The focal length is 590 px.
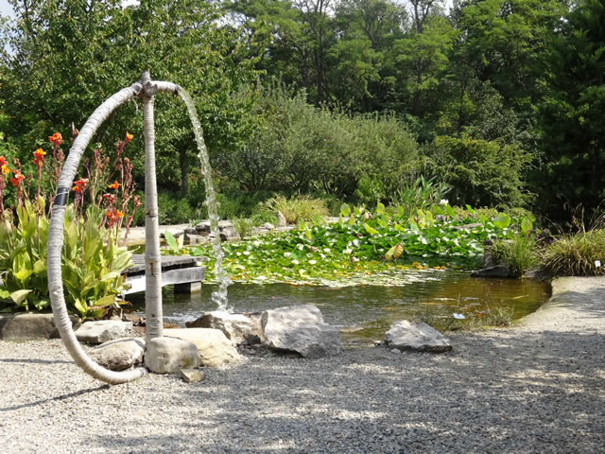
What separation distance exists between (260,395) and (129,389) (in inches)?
30.7

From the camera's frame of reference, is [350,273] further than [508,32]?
No

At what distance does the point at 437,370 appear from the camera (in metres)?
3.85

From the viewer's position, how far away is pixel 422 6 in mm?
45000

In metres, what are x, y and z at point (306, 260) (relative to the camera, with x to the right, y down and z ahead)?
(0.07, 0.54, 9.34)

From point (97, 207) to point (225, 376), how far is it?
6.53ft

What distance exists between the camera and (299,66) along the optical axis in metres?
43.2

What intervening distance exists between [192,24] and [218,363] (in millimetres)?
15797

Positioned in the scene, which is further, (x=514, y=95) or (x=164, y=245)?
(x=514, y=95)

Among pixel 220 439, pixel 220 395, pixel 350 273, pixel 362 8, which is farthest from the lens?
pixel 362 8

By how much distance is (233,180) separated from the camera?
23.5m

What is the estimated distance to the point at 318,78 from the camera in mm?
42094

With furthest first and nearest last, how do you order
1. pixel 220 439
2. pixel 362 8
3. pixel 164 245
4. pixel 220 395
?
pixel 362 8
pixel 164 245
pixel 220 395
pixel 220 439

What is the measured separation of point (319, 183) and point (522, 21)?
2012cm

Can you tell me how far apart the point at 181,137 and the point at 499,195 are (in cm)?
1052

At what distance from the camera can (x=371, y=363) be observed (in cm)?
402

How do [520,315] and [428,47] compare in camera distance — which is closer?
[520,315]

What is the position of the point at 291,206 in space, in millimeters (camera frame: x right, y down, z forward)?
(-323, -603, 17359)

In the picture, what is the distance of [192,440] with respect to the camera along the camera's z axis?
2686mm

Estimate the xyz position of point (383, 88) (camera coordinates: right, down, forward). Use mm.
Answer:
(6005, -10289, 43469)

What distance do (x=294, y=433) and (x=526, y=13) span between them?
39.8m

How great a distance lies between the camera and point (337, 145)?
22219 millimetres

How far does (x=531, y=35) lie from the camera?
35.1m
